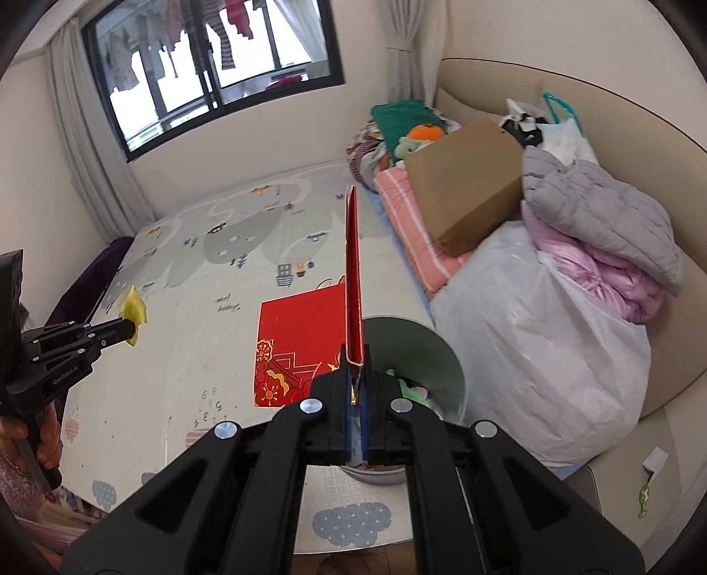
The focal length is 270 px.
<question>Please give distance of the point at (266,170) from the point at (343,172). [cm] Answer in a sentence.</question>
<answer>Between the point at (266,170) and the point at (343,172), the distance is 50.3 cm.</answer>
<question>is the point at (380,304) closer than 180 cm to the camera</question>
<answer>Yes.</answer>
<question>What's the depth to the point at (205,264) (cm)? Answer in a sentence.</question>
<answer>In this image, the depth of the point at (205,264) is roughly 101.5 cm.</answer>
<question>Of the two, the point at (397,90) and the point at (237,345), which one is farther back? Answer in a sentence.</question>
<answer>Between the point at (397,90) and the point at (237,345), the greater distance from the camera belongs to the point at (397,90).</answer>
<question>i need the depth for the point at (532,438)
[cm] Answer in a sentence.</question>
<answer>The camera depth at the point at (532,438) is 30.1 cm.</answer>
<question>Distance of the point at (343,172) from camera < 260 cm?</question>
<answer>Yes.</answer>
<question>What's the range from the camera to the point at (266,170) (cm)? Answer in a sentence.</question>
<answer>The camera depth at the point at (266,170) is 152.4 cm.</answer>
